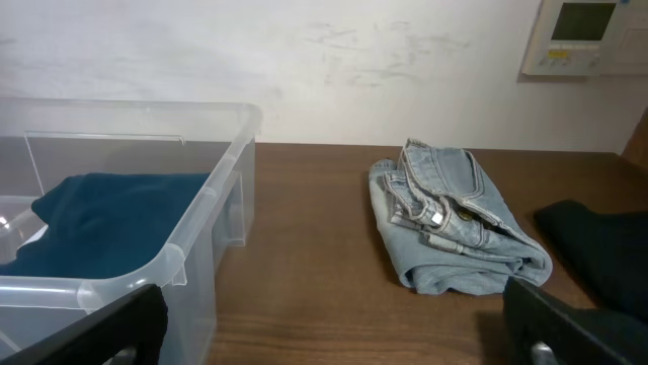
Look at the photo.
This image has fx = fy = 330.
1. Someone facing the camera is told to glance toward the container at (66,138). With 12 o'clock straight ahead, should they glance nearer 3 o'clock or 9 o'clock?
3 o'clock
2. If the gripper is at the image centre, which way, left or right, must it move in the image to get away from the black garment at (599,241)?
left
